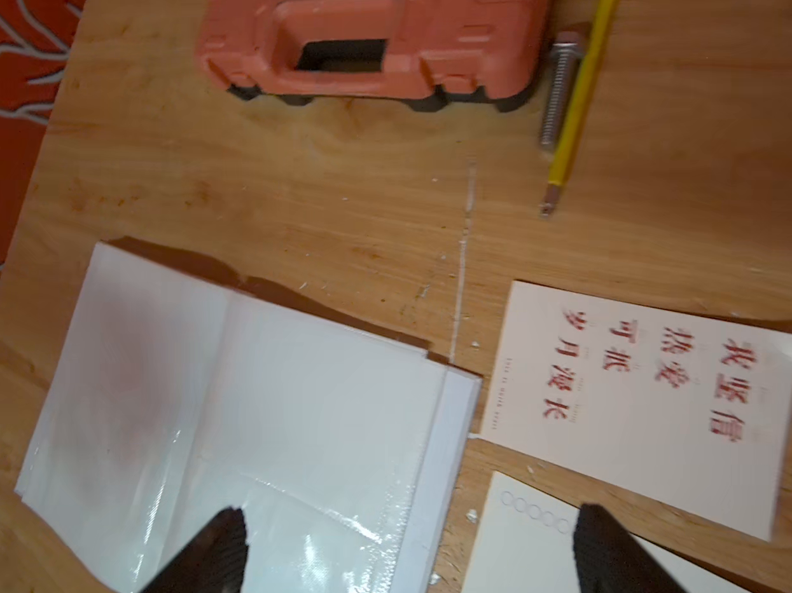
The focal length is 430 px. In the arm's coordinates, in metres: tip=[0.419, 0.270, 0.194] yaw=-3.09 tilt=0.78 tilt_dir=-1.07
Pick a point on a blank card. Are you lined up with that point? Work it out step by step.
Blank card: at (521, 577)
Going straight down, the gripper lands at: (532, 445)
Gap right in the picture ≈ -0.009 m
Gap up in the picture ≈ -0.068 m
Picture right, in the arm's axes = (cos(yaw), sin(yaw)) = (cos(-3.09), sin(-3.09)) = (-0.999, -0.052)
Picture up, in the arm's axes = (-sin(yaw), cos(yaw)) = (0.052, -0.999)
Move = gap right × picture right + gap up × picture up = -0.009 × (-0.999, -0.052) + (-0.068) × (0.052, -0.999) = (0.005, 0.068) m
Target = tip + move = (0.419, 0.270) + (0.005, 0.068) = (0.424, 0.338) m
Distance to move = √(0.005² + 0.068²) = 0.068 m
Lined up (within 0.02 m)? 0.068 ≥ 0.02, so no
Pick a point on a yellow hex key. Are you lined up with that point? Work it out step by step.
Yellow hex key: at (584, 73)
Going straight down, the gripper lands at: (532, 445)
Gap right in the picture ≈ 0.045 m
Gap up in the picture ≈ 0.212 m
Picture right, in the arm's axes = (cos(yaw), sin(yaw)) = (cos(-3.09), sin(-3.09)) = (-0.999, -0.052)
Picture up, in the arm's axes = (-sin(yaw), cos(yaw)) = (0.052, -0.999)
Move = gap right × picture right + gap up × picture up = 0.045 × (-0.999, -0.052) + 0.212 × (0.052, -0.999) = (-0.034, -0.214) m
Target = tip + move = (0.419, 0.270) + (-0.034, -0.214) = (0.385, 0.056) m
Distance to move = √((-0.034)² + (-0.214)²) = 0.217 m
Lined up (within 0.02 m)? 0.217 ≥ 0.02, so no
